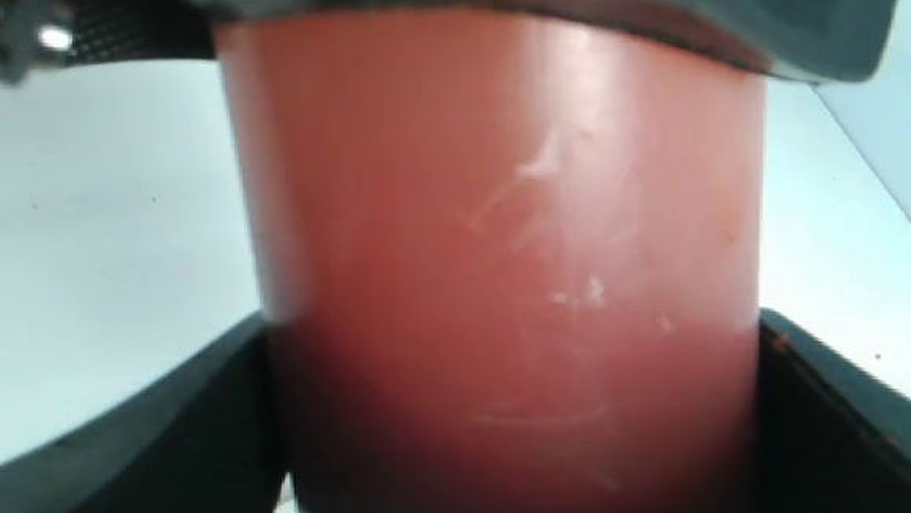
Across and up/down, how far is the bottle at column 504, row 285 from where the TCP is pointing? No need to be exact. Shift 2 millimetres left and 37 millimetres up.
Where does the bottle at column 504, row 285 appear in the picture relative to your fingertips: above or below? In the picture, the bottle at column 504, row 285 is above the fingertips.
